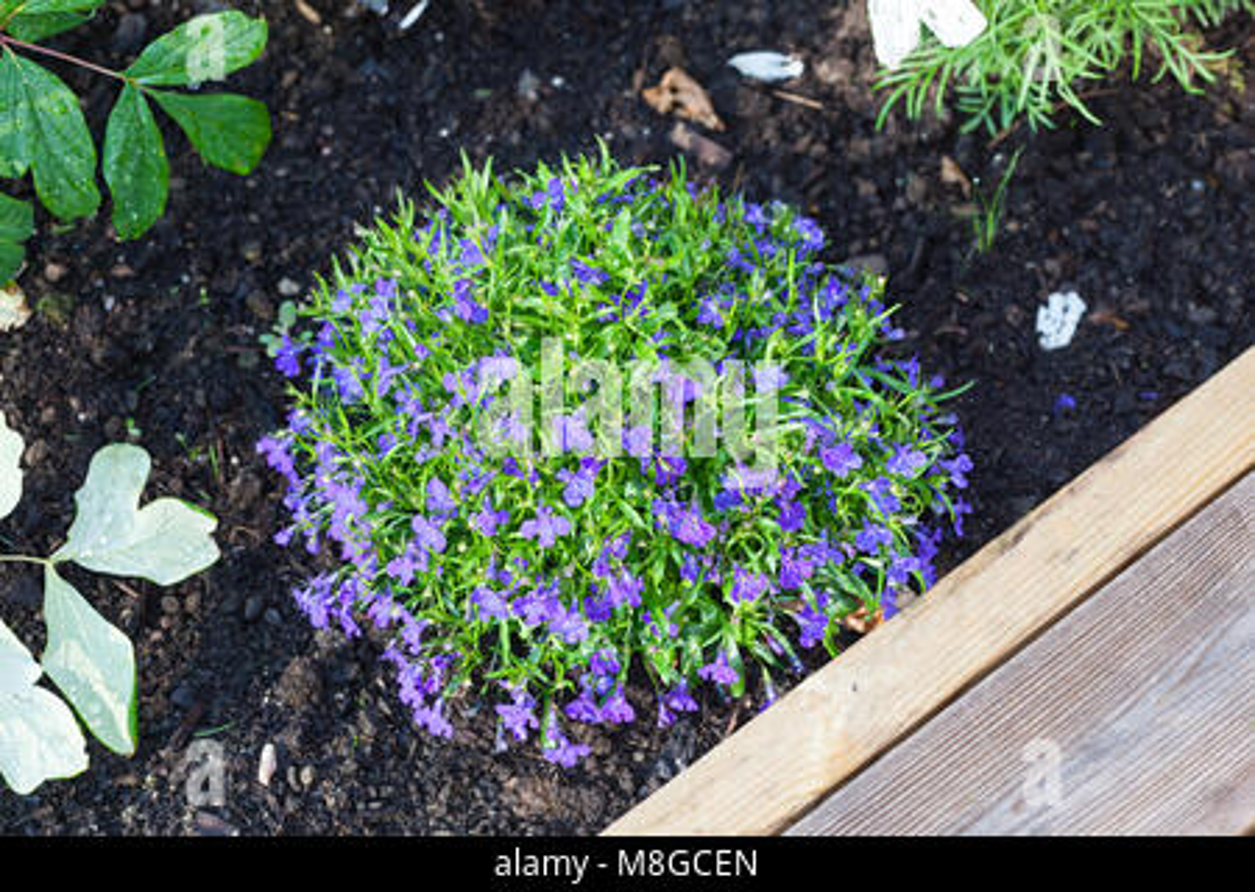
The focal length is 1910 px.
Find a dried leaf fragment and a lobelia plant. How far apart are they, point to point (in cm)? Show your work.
Dried leaf fragment: pixel (681, 98), depth ≈ 74.2 cm
Lobelia plant: pixel (589, 475), depth ≈ 55.6 cm
Difference across the image ≈ 14.7 cm
Depth difference = 74.2 - 55.6 = 18.6 cm
Total distance = sqrt(difference across the image^2 + depth difference^2) = sqrt(14.7^2 + 18.6^2) = 23.7 cm
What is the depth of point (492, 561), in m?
0.581
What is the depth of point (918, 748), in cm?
49.9
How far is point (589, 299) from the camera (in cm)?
57.3
